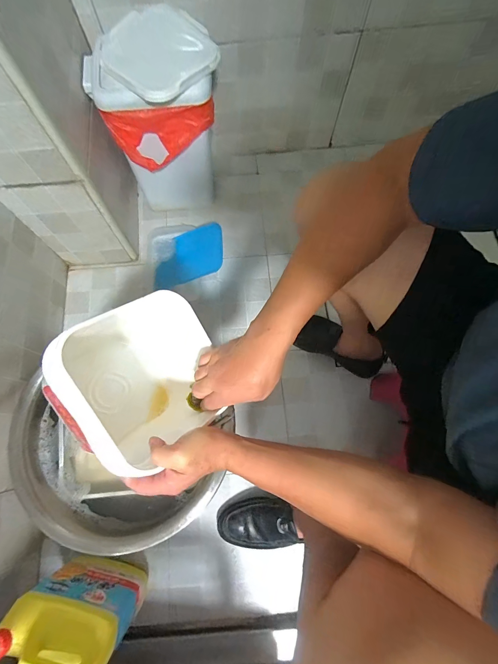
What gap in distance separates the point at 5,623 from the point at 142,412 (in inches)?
14.46

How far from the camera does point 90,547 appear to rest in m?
0.52

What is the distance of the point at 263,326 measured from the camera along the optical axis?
364 mm

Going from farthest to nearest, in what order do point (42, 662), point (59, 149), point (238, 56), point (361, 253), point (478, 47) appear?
1. point (478, 47)
2. point (238, 56)
3. point (59, 149)
4. point (42, 662)
5. point (361, 253)

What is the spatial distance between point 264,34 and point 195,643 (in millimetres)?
1354

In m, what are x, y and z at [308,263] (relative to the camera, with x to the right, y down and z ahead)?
(0.066, -0.075, 0.340)

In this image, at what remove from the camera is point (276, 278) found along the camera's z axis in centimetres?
87.2

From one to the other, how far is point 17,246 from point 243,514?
0.81 meters

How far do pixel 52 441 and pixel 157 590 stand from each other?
40.1 cm

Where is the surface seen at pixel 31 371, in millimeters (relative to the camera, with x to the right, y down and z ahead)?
(-509, 96, 659)

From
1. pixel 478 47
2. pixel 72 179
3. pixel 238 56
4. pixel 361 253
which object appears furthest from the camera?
pixel 478 47

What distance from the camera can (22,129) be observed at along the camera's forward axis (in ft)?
1.65

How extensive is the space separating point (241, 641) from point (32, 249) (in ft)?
3.35

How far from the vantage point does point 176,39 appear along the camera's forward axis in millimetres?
654

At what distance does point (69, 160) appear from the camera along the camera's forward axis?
1.873 ft

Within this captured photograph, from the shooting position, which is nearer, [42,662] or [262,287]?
[42,662]

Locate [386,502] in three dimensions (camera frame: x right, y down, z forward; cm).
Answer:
(15.0, 18.8, 31.4)

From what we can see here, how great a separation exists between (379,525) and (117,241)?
0.82 meters

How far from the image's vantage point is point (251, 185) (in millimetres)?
1014

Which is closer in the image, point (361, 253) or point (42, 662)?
point (361, 253)

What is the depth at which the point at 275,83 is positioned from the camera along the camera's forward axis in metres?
0.84

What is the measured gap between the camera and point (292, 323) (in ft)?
1.16

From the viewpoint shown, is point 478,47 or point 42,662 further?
point 478,47
